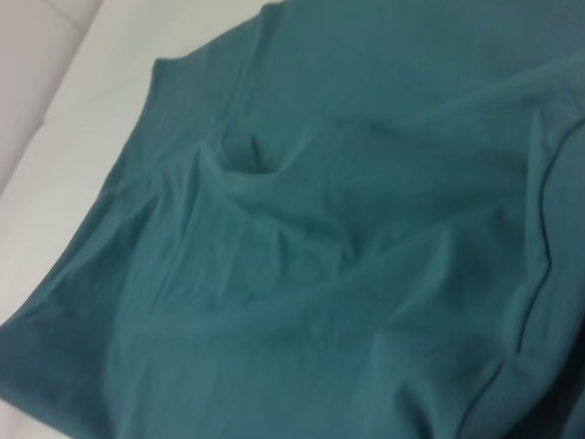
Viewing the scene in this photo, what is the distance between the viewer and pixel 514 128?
0.31 meters

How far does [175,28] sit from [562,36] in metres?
0.55

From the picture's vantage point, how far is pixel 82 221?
0.61m

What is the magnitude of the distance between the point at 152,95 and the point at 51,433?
0.39 metres

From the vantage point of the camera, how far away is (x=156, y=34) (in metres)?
0.80

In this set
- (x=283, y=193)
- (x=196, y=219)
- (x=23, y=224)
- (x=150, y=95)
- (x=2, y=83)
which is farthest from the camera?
(x=2, y=83)

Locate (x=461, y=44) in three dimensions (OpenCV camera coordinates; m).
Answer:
(0.105, -0.108, 0.362)

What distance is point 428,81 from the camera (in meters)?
0.37

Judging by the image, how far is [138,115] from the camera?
0.70m

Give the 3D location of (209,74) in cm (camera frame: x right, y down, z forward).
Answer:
(-8.6, -15.1, 60.6)

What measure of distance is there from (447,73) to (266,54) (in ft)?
0.73

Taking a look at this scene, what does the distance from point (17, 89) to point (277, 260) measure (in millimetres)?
796

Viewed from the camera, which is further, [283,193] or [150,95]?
[150,95]

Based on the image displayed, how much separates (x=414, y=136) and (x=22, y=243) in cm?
58.8

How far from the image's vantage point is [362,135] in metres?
0.37

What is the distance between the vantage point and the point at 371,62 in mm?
417

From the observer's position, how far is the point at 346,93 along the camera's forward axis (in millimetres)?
420

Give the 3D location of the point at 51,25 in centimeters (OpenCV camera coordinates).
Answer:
(-42.6, -34.4, 104.6)

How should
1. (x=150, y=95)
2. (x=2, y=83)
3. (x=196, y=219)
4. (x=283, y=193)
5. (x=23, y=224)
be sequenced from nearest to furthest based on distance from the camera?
(x=283, y=193), (x=196, y=219), (x=150, y=95), (x=23, y=224), (x=2, y=83)

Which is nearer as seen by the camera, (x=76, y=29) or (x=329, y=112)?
(x=329, y=112)

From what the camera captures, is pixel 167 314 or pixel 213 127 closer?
pixel 167 314

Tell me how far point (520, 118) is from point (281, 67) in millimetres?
249

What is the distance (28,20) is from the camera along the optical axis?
39.94 inches
